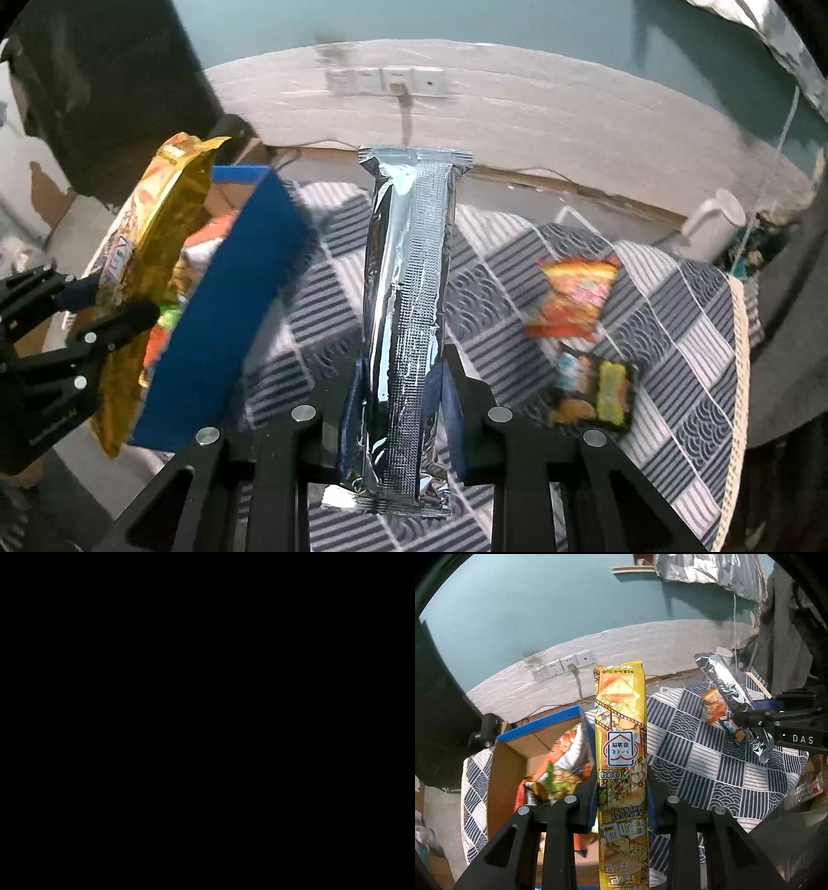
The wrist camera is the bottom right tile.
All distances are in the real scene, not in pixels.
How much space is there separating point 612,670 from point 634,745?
0.063 metres

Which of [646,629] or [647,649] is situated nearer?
[646,629]

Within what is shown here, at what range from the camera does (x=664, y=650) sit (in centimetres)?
83.4

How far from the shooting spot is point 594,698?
3.226 feet

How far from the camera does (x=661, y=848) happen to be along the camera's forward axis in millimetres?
210

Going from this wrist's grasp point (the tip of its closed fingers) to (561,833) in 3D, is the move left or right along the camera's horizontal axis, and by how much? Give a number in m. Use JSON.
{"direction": "left", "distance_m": 0.025}

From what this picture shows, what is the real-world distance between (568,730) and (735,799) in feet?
1.274

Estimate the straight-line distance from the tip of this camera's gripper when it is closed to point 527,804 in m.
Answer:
0.194

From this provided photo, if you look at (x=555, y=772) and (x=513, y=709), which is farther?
(x=513, y=709)

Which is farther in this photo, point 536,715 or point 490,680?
point 536,715

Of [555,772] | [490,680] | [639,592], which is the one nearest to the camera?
[555,772]

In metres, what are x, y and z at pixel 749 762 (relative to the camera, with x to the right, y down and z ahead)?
(0.318, 0.084, 0.288)

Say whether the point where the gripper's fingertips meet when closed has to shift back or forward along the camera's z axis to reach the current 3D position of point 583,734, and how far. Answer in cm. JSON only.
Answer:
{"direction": "forward", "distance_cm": 17.0}

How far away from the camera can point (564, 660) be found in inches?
28.86

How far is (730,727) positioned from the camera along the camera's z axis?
1.081 ft

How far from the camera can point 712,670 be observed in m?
0.155

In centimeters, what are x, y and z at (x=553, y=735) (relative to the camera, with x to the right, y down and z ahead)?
(-14.7, 1.6, 32.8)

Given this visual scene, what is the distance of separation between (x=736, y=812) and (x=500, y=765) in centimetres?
50.8

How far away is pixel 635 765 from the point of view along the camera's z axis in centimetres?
10.1

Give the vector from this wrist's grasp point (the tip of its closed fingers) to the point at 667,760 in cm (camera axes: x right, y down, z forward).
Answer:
(10.1, 3.3, 19.1)

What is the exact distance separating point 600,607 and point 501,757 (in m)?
0.702

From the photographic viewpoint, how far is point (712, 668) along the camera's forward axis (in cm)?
15.5

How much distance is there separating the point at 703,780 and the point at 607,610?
75.9cm

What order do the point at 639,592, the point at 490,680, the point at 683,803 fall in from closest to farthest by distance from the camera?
the point at 683,803
the point at 639,592
the point at 490,680

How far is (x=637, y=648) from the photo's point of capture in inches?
31.22

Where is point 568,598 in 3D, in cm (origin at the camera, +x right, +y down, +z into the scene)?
(-22.8, -56.4, 49.0)

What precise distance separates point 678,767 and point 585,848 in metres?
0.238
